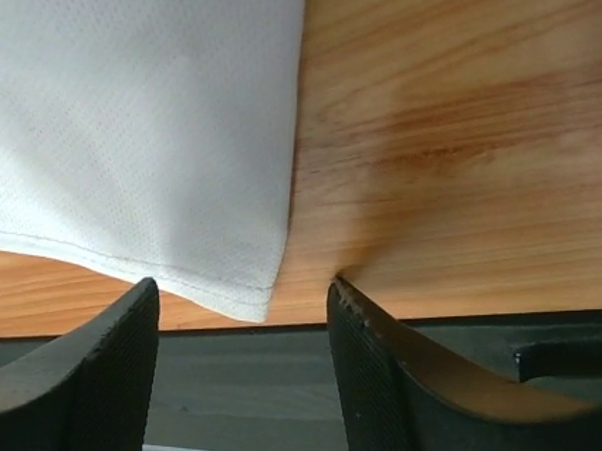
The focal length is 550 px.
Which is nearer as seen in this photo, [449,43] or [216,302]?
[449,43]

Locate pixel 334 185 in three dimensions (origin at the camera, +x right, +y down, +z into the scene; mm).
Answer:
(7, -9, 117)

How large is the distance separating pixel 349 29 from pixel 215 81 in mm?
26

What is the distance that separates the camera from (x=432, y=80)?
0.092 metres

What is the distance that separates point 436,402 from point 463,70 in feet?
0.169

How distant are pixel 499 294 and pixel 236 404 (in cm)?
13.9

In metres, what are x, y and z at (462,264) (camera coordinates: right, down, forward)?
(0.037, 0.009, 0.131)

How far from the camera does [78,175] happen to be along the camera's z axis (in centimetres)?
12.8

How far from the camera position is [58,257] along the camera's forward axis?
162 millimetres

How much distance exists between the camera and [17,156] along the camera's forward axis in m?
0.127

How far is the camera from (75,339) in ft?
0.318

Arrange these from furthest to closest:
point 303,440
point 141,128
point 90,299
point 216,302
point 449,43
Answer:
point 303,440 > point 90,299 > point 216,302 > point 141,128 > point 449,43

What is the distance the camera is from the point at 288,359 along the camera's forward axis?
0.191m

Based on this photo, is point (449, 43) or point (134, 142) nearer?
point (449, 43)

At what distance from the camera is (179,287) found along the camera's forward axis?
0.156m

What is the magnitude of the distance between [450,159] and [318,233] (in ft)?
0.126

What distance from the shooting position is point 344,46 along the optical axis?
0.090 meters

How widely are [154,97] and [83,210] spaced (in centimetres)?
5.1

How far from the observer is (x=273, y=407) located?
23.1 centimetres

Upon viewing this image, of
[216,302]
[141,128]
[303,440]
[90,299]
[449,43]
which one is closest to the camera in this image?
[449,43]

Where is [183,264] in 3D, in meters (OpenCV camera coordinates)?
(-0.032, 0.011, 0.150)

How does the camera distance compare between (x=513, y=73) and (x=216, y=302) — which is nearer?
(x=513, y=73)

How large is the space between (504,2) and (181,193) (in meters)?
0.077
